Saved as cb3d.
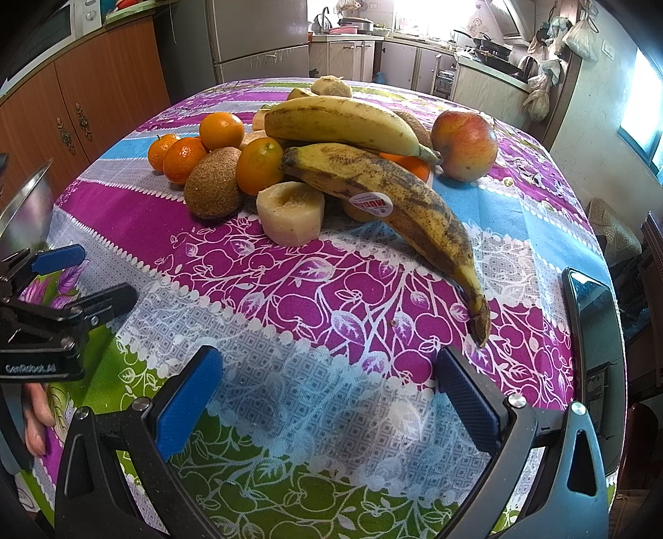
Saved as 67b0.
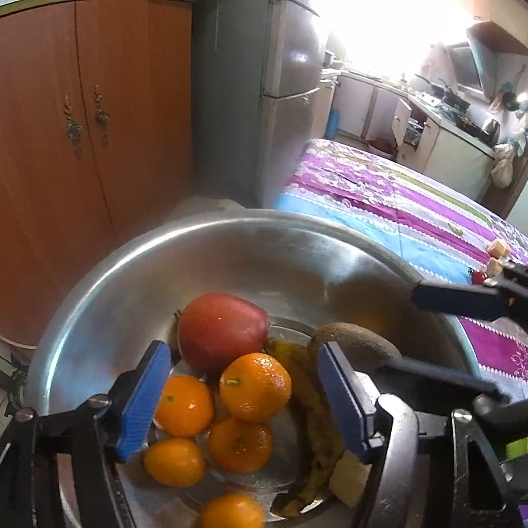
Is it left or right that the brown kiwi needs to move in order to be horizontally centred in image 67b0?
Left.
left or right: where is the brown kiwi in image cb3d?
Left.
